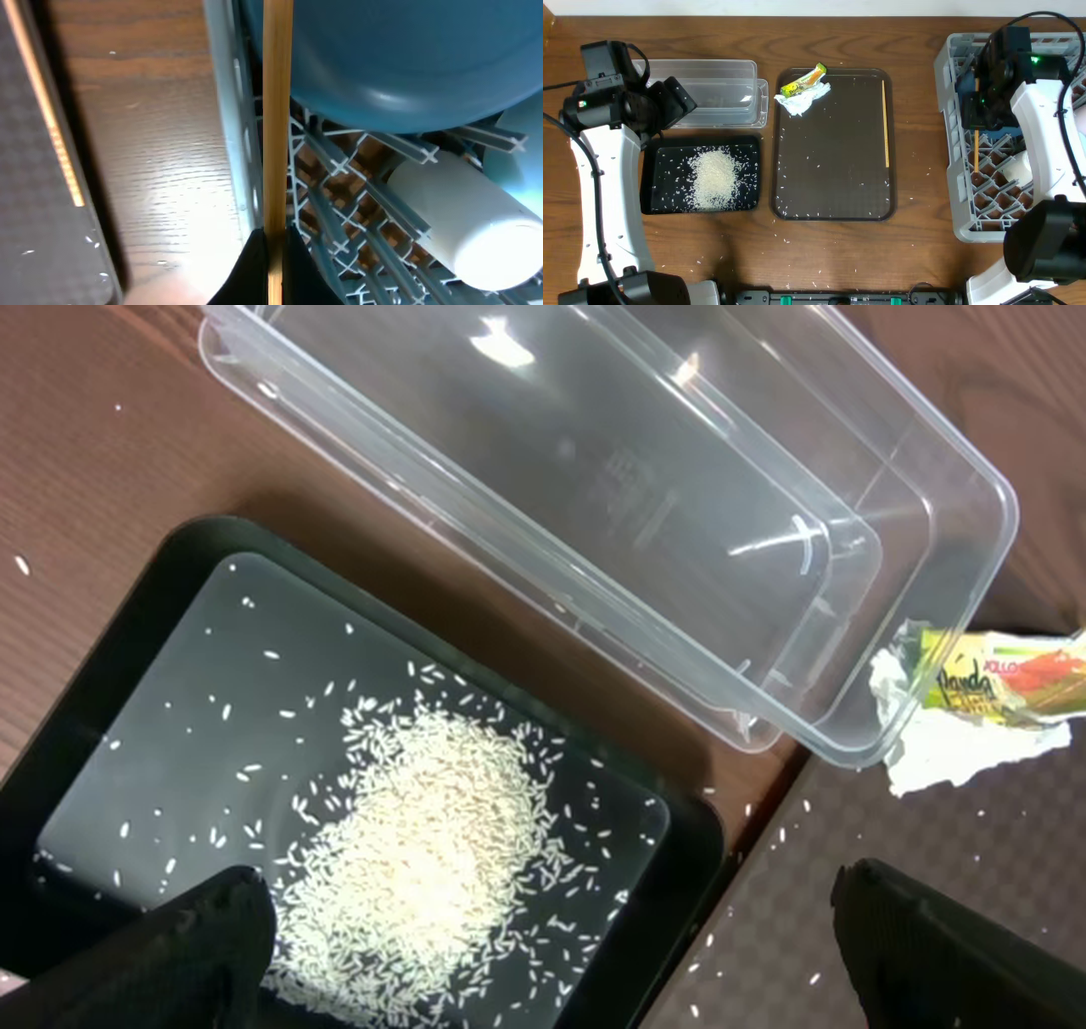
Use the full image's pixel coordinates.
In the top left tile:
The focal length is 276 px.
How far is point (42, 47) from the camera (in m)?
0.21
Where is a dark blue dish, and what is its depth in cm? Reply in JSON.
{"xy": [407, 60], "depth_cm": 13.0}
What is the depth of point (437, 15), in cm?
12.3
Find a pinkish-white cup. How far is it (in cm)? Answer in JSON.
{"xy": [462, 217], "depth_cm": 17.7}
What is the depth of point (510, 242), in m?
0.16
